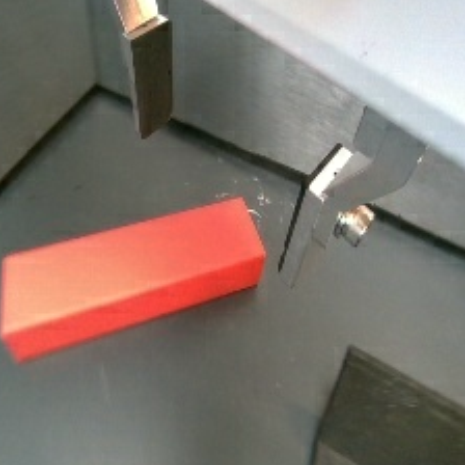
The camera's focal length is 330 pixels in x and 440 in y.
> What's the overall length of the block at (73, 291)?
0.150 meters.
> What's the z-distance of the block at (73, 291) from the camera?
0.179 meters.
